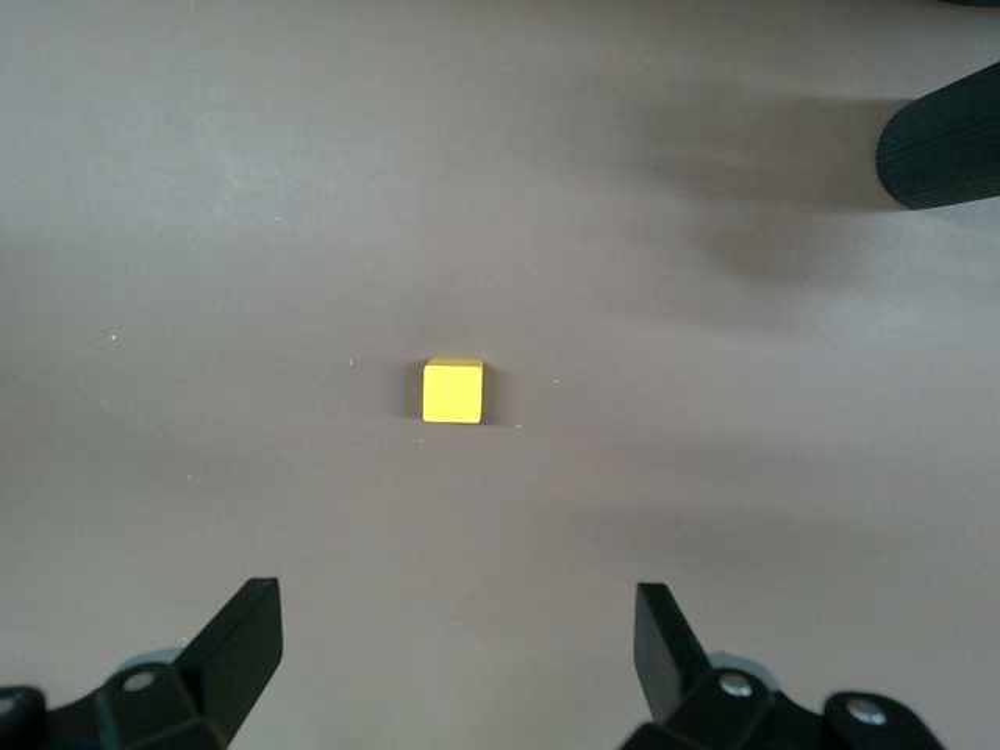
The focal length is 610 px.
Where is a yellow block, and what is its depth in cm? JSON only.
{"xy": [453, 382], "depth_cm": 51.6}
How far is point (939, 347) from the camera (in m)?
0.566
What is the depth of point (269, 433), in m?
0.575
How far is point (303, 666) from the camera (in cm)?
61.3
